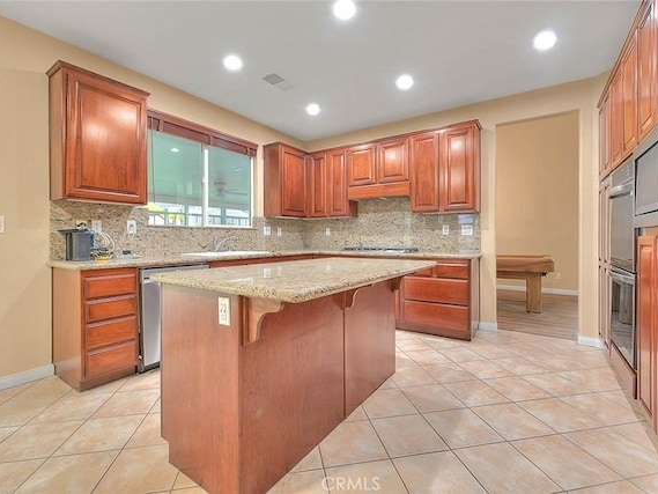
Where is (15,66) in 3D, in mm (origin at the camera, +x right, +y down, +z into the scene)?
(-2302, -1327, 2338)

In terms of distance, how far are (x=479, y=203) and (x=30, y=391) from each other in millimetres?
4348

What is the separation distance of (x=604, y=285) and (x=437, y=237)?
169 centimetres

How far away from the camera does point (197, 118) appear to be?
3.59m

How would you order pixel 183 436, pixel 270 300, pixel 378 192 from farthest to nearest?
1. pixel 378 192
2. pixel 183 436
3. pixel 270 300

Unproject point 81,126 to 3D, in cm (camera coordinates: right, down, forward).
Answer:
(-189, -92, 243)

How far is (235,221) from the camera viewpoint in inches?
165

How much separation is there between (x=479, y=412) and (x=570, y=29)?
287 centimetres

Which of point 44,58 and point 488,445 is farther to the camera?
point 44,58

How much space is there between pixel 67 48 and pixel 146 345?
98.2 inches

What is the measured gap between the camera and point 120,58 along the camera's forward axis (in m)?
2.80

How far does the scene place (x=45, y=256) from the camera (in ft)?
8.14

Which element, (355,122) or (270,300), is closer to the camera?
(270,300)

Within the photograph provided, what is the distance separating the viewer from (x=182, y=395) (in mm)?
1427

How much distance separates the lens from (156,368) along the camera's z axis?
104 inches

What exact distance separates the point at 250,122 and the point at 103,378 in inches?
131

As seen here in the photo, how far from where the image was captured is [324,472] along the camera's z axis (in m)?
1.45

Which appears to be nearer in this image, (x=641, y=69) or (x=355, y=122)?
(x=641, y=69)

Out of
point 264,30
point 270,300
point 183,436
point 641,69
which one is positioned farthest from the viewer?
point 264,30

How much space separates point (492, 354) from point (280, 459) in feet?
7.50

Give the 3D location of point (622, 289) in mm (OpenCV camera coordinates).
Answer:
(2034, 295, 2175)

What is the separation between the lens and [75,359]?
88.6 inches

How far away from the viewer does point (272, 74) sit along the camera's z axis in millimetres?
3085
